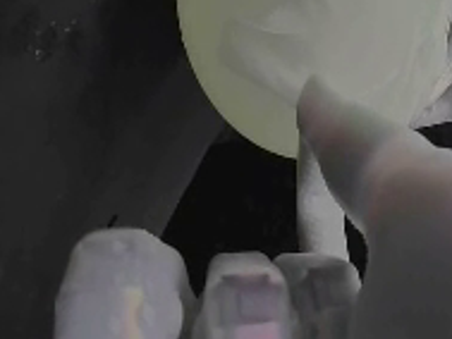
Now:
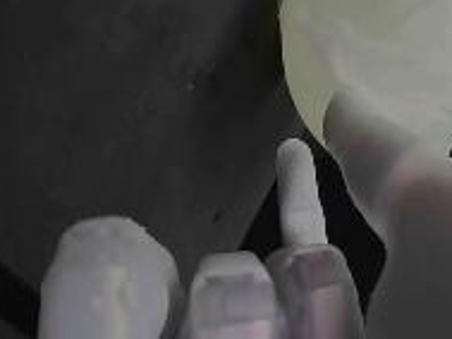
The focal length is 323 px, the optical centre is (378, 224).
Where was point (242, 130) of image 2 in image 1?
[135, 108]
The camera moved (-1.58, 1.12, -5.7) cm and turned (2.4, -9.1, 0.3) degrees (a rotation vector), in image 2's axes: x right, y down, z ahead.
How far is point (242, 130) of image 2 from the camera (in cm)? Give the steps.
Match in image 1: (135, 108)
Lens distortion: too large to triangulate
Depth by eye ~ 25.3 cm
